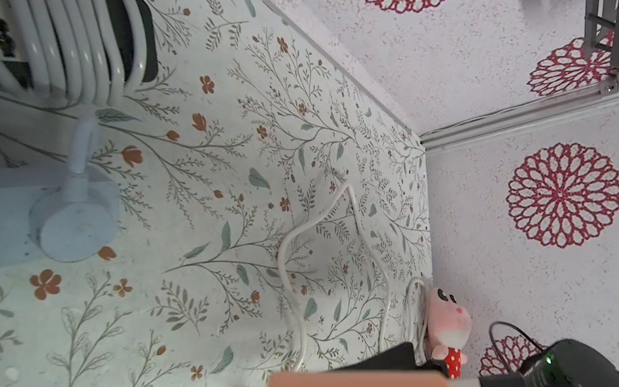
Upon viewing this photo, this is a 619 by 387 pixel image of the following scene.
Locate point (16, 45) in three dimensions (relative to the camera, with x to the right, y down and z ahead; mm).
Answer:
(-146, -68, 209)

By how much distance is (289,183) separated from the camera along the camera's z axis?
41.9 centimetres

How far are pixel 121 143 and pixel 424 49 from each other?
0.50 meters

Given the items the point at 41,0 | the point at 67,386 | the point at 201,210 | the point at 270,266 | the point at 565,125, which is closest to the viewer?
the point at 41,0

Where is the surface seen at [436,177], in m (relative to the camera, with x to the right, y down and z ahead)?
(0.339, -0.039, 0.902)

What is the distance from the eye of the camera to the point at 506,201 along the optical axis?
2.539 ft

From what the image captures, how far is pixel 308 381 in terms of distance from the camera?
0.229ft

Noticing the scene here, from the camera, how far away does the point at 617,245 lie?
2.015 feet

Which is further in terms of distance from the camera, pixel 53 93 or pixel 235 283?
pixel 235 283

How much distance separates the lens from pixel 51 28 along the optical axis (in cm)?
20.6

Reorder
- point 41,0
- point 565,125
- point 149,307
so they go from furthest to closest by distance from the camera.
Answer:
point 565,125
point 149,307
point 41,0

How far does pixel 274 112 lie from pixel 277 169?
0.06 metres

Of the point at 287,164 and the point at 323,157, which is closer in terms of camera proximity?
the point at 287,164

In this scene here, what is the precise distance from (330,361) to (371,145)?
0.33 m

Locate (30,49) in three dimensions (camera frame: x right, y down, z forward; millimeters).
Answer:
(-134, -64, 200)

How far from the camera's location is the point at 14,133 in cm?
24.4

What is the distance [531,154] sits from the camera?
2.491 feet

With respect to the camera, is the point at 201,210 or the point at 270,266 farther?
the point at 270,266

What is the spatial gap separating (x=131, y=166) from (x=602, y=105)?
856 mm

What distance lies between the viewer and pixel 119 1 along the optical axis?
9.50 inches

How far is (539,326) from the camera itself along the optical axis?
67.2cm

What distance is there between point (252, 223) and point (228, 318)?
0.09 metres

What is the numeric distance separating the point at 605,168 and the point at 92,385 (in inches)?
34.72
